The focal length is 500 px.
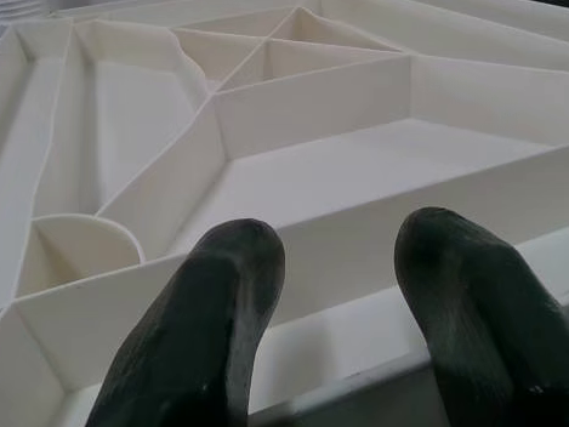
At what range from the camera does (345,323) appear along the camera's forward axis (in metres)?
0.13

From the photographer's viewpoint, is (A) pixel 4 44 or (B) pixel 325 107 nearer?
(B) pixel 325 107

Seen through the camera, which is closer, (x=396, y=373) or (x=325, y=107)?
(x=396, y=373)

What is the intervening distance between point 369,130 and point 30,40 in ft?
0.94

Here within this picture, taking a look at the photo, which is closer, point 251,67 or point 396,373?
point 396,373

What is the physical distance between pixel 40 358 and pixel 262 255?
0.202ft

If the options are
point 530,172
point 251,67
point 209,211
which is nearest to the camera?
point 530,172

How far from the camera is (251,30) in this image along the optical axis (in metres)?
0.36

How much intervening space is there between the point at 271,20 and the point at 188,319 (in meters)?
0.34

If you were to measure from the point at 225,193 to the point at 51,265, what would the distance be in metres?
0.09

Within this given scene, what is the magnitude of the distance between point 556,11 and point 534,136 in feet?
0.35

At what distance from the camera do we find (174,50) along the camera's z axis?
1.054 feet

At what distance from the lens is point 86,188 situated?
0.20 m

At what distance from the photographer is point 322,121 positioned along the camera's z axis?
0.781ft

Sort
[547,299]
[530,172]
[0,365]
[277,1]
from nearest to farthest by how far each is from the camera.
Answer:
1. [547,299]
2. [0,365]
3. [530,172]
4. [277,1]

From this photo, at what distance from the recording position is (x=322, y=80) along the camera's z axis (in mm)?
235

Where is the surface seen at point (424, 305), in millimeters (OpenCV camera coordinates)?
(26, 17, 89)

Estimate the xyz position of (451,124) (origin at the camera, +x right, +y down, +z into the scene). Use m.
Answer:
(0.083, -0.044, 0.234)

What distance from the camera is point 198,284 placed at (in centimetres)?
6.9

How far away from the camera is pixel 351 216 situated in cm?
13.1

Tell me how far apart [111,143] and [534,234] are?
7.31 inches

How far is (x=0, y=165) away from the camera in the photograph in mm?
226

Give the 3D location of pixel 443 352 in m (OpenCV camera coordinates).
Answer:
(0.027, 0.024, 0.081)
